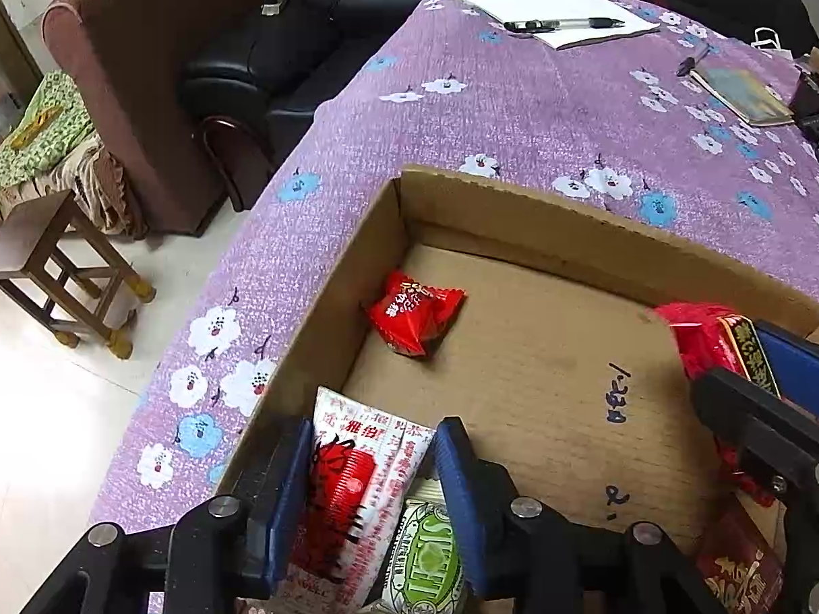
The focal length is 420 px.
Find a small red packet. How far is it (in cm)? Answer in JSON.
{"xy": [413, 313], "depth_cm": 13.9}
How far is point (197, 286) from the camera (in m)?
1.195
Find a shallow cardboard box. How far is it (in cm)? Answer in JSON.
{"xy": [513, 195], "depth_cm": 13.5}
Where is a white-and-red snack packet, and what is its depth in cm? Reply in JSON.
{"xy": [358, 481], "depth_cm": 10.8}
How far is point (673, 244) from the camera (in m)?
0.117
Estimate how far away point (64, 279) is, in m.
1.135
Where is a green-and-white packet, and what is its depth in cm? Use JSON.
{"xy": [426, 581], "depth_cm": 9.4}
